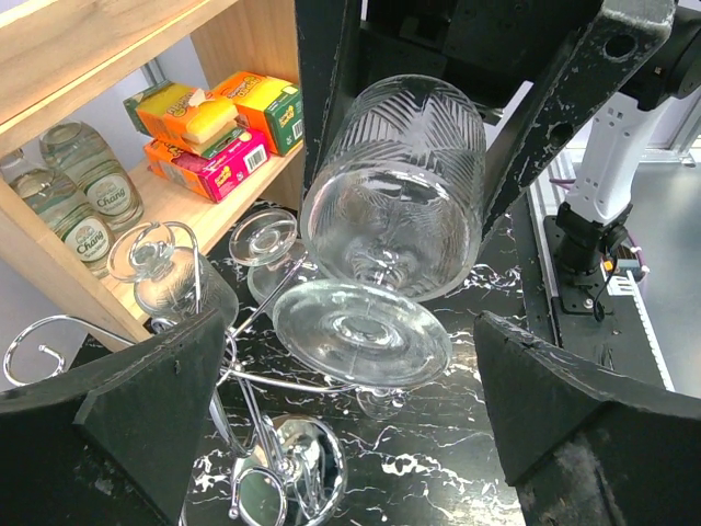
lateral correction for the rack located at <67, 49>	left
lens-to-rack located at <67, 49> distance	316 mm
